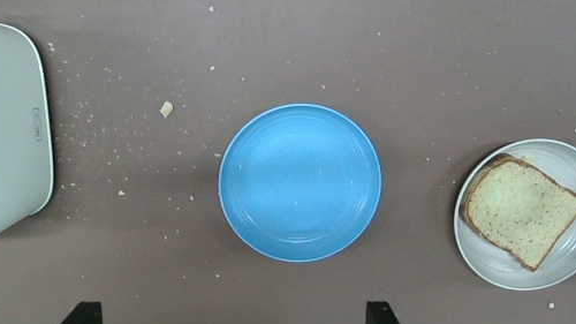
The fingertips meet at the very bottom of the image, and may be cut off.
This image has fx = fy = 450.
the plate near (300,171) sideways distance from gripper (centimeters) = 5.4 right
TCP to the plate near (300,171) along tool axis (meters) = 0.395
